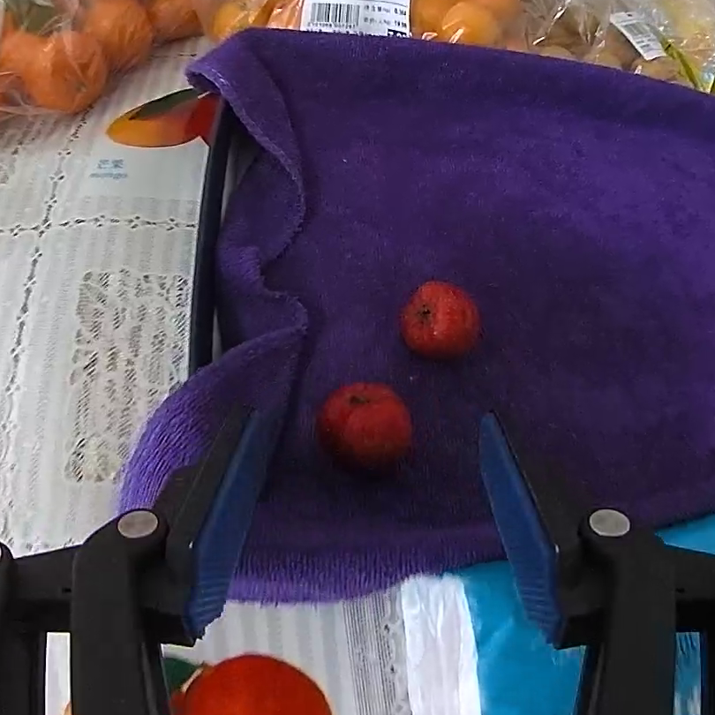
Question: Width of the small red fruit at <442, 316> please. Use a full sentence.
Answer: The real width of the small red fruit at <442, 316> is roughly 25mm.

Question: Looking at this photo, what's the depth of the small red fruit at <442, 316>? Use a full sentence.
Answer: Measured from the camera, the small red fruit at <442, 316> is 169mm away.

